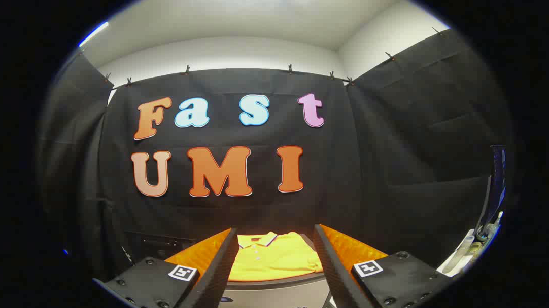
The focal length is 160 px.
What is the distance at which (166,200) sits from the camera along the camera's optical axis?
2.696 feet

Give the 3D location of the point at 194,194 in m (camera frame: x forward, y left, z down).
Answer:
(0.868, 0.479, 0.277)

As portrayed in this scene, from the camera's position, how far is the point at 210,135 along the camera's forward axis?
3.154 ft

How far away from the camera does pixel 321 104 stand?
1.192 m

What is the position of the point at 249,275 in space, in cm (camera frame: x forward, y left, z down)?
(31.5, 6.7, 37.5)

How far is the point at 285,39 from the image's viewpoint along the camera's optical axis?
5.449 ft

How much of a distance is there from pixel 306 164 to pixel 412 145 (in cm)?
75.9

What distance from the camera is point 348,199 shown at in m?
1.072

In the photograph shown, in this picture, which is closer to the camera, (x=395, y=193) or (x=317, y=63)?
(x=395, y=193)

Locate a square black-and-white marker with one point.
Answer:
(182, 272)

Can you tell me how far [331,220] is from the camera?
40.25 inches

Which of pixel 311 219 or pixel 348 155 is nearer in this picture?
pixel 311 219

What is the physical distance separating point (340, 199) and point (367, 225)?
0.356 metres

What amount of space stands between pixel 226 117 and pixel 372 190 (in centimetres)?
118.7

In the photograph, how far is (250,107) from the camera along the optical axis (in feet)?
3.489

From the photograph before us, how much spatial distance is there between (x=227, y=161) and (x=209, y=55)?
1463 millimetres

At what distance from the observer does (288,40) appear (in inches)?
66.53

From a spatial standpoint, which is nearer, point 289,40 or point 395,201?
point 395,201

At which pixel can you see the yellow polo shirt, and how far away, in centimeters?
[274,259], 40.2 centimeters
